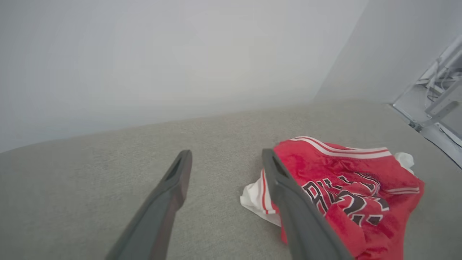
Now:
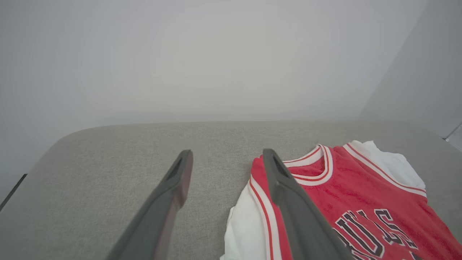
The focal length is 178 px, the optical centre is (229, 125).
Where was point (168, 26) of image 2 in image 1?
[84, 10]
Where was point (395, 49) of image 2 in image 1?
[354, 31]
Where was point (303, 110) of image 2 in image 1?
[265, 99]
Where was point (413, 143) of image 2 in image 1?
[370, 132]
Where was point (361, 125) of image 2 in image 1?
[321, 116]
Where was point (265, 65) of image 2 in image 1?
[220, 54]
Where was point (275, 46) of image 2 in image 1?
[229, 32]
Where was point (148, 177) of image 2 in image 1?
[72, 224]
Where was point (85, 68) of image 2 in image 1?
out of view
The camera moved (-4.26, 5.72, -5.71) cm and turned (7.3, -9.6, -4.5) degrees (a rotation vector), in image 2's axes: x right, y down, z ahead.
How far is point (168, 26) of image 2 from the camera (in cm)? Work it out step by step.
In image 1: (84, 10)
Lens distortion: too large to triangulate
Depth ≈ 42.2 cm
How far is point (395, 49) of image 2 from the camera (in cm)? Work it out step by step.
In image 1: (354, 31)
Lens distortion: too large to triangulate
Depth ≈ 58.7 cm
